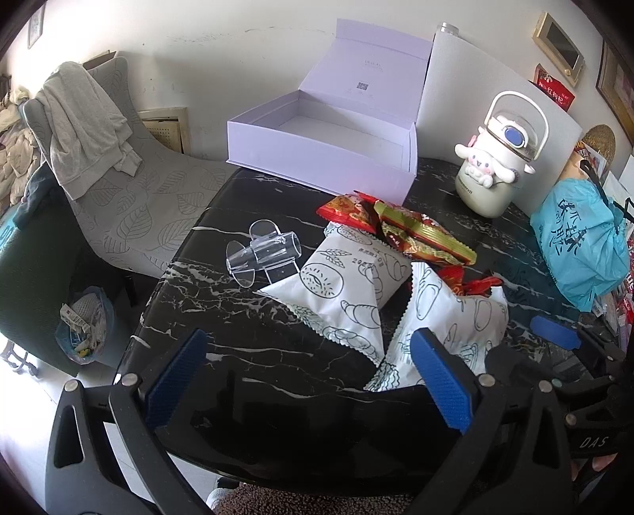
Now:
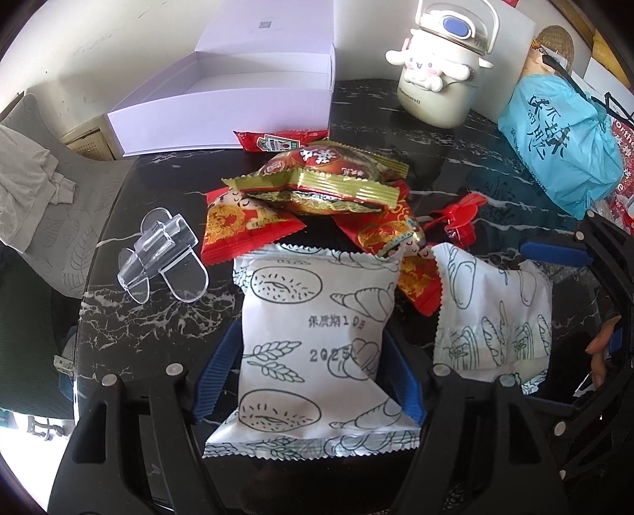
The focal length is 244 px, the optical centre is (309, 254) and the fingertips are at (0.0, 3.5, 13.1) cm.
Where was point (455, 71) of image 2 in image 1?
[504, 174]
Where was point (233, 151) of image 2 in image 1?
[326, 195]
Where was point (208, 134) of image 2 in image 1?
[313, 175]
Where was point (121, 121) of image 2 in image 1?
[237, 133]
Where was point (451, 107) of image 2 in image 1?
[494, 201]
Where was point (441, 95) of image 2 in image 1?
[489, 190]
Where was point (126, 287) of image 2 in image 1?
[231, 271]
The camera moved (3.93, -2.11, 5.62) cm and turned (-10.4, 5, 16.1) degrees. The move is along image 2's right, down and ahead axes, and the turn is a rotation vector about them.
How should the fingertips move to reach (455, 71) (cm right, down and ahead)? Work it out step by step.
In image 1: (504, 174)
Lens distortion: too large to triangulate
Depth ~ 15.0 cm
Right of the camera ~ 13.9 cm
Down from the camera ~ -17.4 cm
From the fingertips = (right, down, depth) - fingertips = (13.9, -17.4, 15.0) - (0.0, 3.5, 13.1) = (13.9, -20.9, 1.9) cm
Between the fingers? no
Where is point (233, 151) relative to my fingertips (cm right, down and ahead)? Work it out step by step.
In image 1: (326, 195)
Lens distortion: too large to triangulate
Depth ~ 19.6 cm
Right of the camera ~ -6.8 cm
Down from the camera ~ -9.1 cm
From the fingertips = (right, down, depth) - fingertips = (-6.8, -9.1, 19.6) - (0.0, 3.5, 13.1) = (-6.8, -12.6, 6.5) cm
Between the fingers? no
